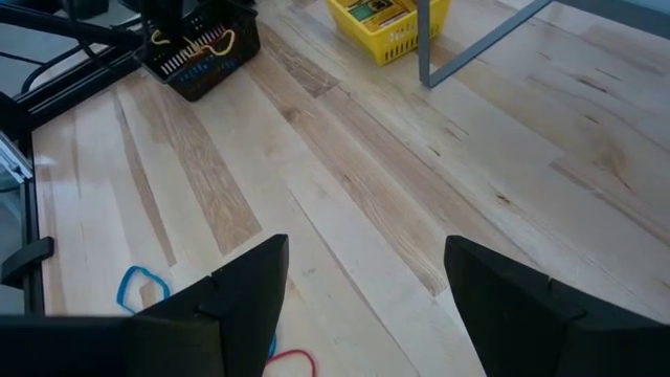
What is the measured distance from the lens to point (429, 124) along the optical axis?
35.3 cm

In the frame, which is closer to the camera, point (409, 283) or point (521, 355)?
point (521, 355)

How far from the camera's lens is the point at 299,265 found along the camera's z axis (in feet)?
1.004

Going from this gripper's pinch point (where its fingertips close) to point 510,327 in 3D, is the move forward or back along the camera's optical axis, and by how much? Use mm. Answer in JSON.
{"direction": "back", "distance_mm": 37}

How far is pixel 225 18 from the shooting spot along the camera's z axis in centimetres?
52.3

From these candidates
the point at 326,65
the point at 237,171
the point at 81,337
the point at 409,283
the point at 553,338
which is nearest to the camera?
the point at 81,337

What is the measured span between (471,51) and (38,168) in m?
0.596

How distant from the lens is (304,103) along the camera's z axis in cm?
41.4

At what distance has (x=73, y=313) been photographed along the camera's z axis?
0.335 meters

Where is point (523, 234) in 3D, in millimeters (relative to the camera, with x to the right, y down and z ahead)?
(152, 36, 274)

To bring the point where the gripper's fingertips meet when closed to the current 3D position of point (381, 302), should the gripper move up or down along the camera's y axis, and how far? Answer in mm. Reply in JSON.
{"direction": "down", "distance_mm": 72}

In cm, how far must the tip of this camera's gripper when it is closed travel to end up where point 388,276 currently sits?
18.4

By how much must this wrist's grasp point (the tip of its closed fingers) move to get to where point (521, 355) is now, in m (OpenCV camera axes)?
(0.028, 0.016, -0.040)

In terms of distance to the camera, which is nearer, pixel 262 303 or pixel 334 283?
pixel 262 303

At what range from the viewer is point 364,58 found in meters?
0.430

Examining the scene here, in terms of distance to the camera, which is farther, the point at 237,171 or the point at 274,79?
the point at 274,79

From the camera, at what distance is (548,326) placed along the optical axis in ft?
0.202

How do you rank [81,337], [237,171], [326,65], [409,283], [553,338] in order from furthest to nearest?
[326,65], [237,171], [409,283], [553,338], [81,337]

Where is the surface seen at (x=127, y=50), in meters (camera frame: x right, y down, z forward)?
(-0.340, -0.226, 0.548)

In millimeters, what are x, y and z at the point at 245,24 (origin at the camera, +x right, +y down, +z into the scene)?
(-118, -215, 441)

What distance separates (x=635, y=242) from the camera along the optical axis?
0.825ft

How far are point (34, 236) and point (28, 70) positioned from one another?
0.385 metres

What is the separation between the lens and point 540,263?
0.852ft

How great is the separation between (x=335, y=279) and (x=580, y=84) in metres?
0.306

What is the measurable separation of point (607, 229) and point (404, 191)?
160 mm

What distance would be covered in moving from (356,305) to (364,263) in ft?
0.117

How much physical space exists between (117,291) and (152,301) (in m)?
0.045
